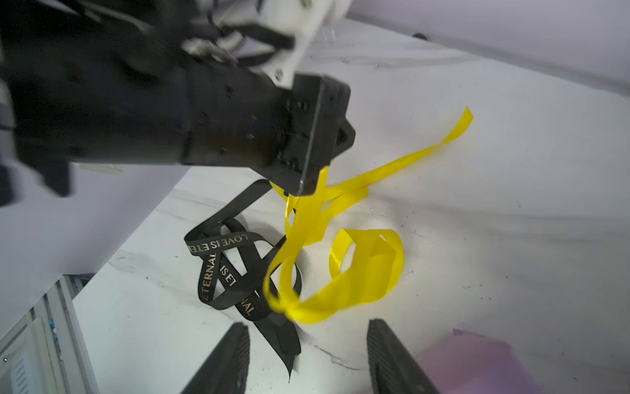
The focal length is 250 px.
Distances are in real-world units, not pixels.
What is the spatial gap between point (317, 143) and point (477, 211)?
0.25 m

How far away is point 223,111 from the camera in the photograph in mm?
114

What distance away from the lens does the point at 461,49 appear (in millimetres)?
398

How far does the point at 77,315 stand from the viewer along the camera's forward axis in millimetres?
393

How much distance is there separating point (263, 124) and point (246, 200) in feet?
0.90

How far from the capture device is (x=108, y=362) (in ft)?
1.14

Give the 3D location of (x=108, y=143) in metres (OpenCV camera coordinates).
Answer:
(-0.075, -0.018, 0.086)

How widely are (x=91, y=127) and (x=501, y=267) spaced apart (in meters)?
0.35

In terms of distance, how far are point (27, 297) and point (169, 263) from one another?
0.905 feet

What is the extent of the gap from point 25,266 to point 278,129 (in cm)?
52.2

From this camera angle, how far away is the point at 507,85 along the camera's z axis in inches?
13.72

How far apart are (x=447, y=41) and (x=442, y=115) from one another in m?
0.15

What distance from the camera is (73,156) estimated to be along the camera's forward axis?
0.08m

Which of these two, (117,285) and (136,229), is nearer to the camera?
(117,285)

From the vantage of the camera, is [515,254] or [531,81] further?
[531,81]

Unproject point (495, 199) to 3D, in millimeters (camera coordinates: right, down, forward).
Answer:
(212, 3, 298)

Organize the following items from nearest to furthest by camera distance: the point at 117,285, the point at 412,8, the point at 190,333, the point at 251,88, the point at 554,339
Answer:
the point at 251,88
the point at 554,339
the point at 190,333
the point at 117,285
the point at 412,8

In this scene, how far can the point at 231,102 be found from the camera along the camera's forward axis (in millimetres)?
117

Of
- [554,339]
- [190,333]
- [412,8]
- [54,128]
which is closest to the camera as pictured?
[54,128]

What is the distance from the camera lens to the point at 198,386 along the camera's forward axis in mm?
64

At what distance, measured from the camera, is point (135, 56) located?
0.285 ft

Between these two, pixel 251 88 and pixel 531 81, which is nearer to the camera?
pixel 251 88

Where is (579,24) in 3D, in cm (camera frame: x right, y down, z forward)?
(32.1, -19.5, 30.9)
